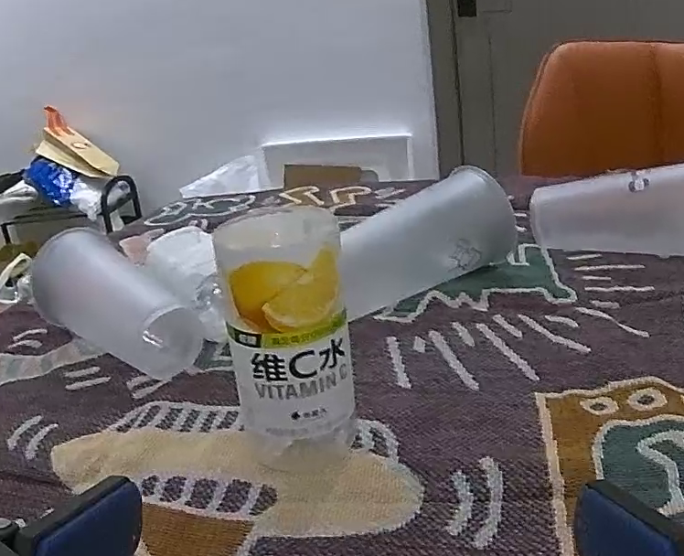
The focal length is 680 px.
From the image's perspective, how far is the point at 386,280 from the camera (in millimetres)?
489

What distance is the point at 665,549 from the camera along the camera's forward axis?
0.087 meters

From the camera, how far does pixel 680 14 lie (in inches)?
65.53

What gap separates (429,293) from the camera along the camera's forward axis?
51.9cm

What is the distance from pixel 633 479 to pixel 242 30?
1871 mm

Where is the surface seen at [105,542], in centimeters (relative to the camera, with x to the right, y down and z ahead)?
(-4.3, 4.7, 11.1)

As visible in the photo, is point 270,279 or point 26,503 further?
point 26,503

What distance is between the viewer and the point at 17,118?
2.151 metres

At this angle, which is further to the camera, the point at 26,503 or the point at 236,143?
the point at 236,143

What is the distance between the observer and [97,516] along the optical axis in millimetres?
109

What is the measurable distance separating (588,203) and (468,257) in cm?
12.2

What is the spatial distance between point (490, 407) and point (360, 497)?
99 mm

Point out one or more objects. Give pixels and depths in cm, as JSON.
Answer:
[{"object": "lemon label", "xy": [288, 345], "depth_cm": 31.2}, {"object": "patterned cloth", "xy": [471, 411], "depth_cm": 37.8}, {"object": "orange chair", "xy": [663, 113], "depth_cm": 95.0}]

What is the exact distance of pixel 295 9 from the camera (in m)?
1.869

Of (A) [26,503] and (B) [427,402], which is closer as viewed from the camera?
(A) [26,503]

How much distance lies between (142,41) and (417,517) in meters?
1.992

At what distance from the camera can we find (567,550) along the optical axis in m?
0.270

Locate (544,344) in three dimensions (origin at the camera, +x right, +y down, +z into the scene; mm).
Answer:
(133, 43, 433)
